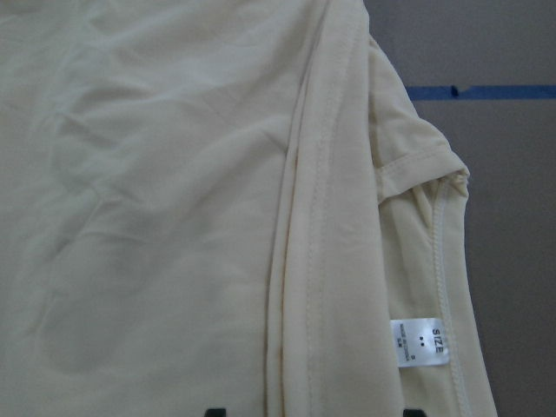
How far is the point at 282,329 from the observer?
18.1cm

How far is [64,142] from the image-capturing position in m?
0.219

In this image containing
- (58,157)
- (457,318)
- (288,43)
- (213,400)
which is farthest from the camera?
(288,43)

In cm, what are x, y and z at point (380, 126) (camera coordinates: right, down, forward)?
(5.8, -4.6, 23.0)

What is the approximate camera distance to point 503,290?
196 mm

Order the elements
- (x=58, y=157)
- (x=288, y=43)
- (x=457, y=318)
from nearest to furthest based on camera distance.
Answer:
(x=457, y=318)
(x=58, y=157)
(x=288, y=43)

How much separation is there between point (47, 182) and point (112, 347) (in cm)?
9.8

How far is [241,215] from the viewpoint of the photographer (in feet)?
0.661

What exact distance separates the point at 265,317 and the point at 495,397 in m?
0.109

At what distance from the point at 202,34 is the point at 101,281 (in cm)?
15.8

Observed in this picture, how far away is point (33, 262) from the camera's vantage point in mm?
195

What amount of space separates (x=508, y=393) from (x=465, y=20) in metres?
0.223

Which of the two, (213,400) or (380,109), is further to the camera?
(380,109)

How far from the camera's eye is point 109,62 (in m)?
0.235

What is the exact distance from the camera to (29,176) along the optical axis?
21.8cm

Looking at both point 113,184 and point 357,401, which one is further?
point 113,184

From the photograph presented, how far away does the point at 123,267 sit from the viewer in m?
0.188

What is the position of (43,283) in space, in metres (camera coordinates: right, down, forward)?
(-0.112, 0.036, 0.190)

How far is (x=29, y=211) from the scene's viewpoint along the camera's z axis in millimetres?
208

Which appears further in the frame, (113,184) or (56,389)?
(113,184)

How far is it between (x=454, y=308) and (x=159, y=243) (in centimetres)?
14.5

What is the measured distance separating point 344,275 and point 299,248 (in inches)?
1.00

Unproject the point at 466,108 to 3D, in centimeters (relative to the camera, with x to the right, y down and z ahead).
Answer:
(11.0, -5.9, 23.7)
